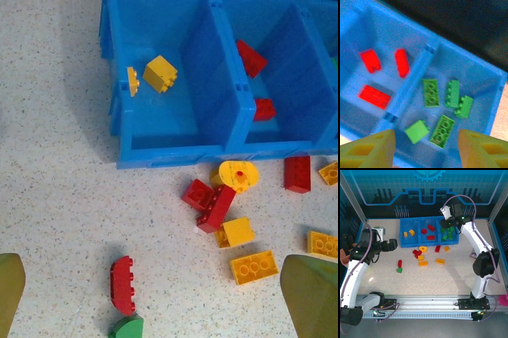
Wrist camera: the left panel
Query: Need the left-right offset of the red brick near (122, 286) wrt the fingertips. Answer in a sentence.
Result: The TCP must translate sideways to align with the red brick near (122, 286), by 3.1 centimeters left.
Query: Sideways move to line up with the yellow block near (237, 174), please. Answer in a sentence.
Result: To line the gripper up with the yellow block near (237, 174), it needs to move 12.2 centimeters right.
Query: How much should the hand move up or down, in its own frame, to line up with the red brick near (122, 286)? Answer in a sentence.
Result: In the eye-in-hand camera, the up/down gap between the gripper's aim and the red brick near (122, 286) is 18.3 centimeters down.
